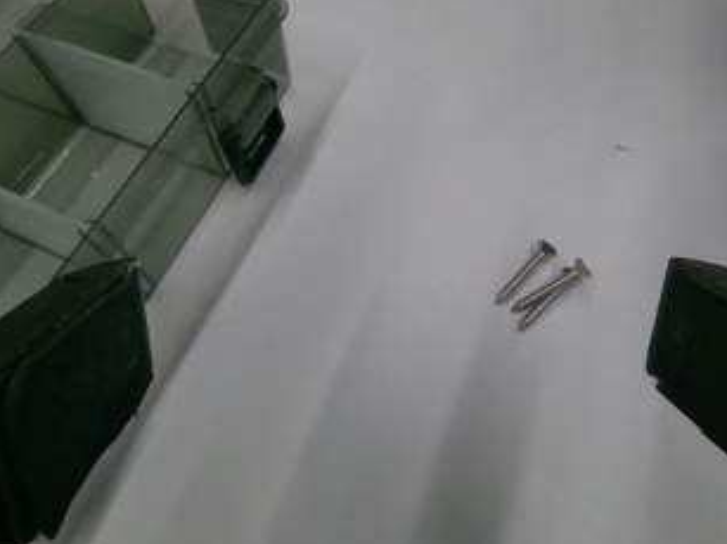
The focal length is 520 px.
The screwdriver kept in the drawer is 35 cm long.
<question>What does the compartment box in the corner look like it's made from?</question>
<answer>It seems to be made of see-through plastic.</answer>
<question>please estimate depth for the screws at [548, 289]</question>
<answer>0.159 meters</answer>
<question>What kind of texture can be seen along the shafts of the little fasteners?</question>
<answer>They have spiral ridges, or threads, running along them.</answer>
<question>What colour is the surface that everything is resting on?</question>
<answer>Pale grey or white</answer>
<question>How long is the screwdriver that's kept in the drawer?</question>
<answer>The screwdriver in the drawer is 35 cm long.</answer>
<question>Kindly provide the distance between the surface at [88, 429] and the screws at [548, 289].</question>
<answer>0.130 meters</answer>
